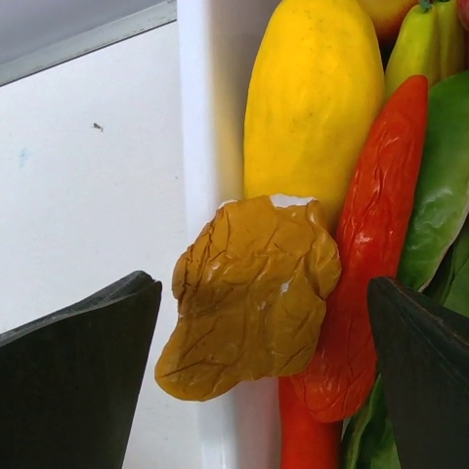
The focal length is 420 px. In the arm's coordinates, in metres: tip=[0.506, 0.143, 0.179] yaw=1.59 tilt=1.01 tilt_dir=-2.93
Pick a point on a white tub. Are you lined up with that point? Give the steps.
White tub: pixel (221, 23)
Where the gripper would land if lowered vertically: (264, 284)
Gap right in the image: about -0.027 m
Gap up in the image: about 0.117 m
Image right, in the arm's axes = (cos(yaw), sin(yaw)) = (cos(1.59), sin(1.59)) = (-0.019, 1.000)
Image up, in the arm's axes = (-sin(yaw), cos(yaw)) = (-1.000, -0.019)
Move = gap right * image right + gap up * image up = -0.027 * (-0.019, 1.000) + 0.117 * (-1.000, -0.019) = (-0.116, -0.029) m
Goal = tip + move = (0.506, 0.143) + (-0.116, -0.029) = (0.390, 0.114) m
Length of the move = sqrt((-0.116)^2 + (-0.029)^2) = 0.120 m
Lined up (within 0.02 m)? 0.120 >= 0.02, so no
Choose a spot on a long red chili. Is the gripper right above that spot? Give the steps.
Long red chili: pixel (333, 385)
Where the gripper would land if lowered vertically: (264, 284)
Gap right in the image: about 0.020 m
Gap up in the image: about -0.040 m
Image right, in the arm's axes = (cos(yaw), sin(yaw)) = (cos(1.59), sin(1.59)) = (-0.019, 1.000)
Image up, in the arm's axes = (-sin(yaw), cos(yaw)) = (-1.000, -0.019)
Move = gap right * image right + gap up * image up = 0.020 * (-0.019, 1.000) + (-0.040) * (-1.000, -0.019) = (0.040, 0.021) m
Goal = tip + move = (0.506, 0.143) + (0.040, 0.021) = (0.546, 0.164) m
Length of the move = sqrt(0.040^2 + 0.021^2) = 0.045 m
Lined up (within 0.02 m)? 0.045 >= 0.02, so no
